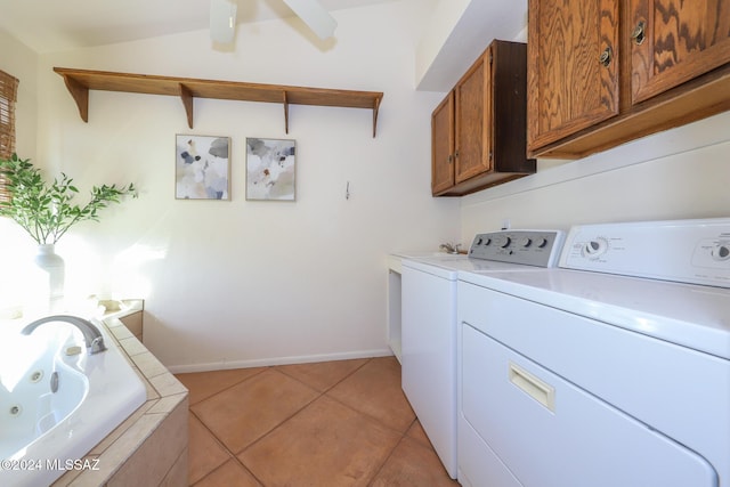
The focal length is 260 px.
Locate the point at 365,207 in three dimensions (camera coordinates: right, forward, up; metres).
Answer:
(0.00, 2.21, 0.30)

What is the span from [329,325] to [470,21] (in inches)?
89.3

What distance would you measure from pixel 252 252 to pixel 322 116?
4.00ft

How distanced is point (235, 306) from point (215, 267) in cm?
34

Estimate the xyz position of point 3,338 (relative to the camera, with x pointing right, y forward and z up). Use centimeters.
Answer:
(-164, 120, -43)

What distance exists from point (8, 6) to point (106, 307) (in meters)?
1.86

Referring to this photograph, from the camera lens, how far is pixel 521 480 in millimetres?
731

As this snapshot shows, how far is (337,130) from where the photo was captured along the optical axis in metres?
2.16

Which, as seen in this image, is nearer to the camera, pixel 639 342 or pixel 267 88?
pixel 639 342

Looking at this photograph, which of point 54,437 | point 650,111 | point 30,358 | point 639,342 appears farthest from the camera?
point 30,358

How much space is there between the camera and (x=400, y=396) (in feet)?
5.52

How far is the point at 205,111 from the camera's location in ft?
6.57

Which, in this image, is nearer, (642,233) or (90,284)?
(642,233)

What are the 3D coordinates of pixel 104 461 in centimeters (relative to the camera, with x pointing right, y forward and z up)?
(-60, 61, -50)

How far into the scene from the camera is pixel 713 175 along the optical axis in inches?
31.5

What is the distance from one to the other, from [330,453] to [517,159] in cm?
176

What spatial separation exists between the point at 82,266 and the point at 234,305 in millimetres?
1069

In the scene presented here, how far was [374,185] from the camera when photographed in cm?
222

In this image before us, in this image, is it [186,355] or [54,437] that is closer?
[54,437]

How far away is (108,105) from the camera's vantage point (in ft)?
6.29

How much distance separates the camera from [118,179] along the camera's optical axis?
6.31 ft

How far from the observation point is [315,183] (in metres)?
2.14

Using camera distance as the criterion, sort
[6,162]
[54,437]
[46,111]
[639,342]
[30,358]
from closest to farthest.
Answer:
[639,342]
[54,437]
[30,358]
[6,162]
[46,111]
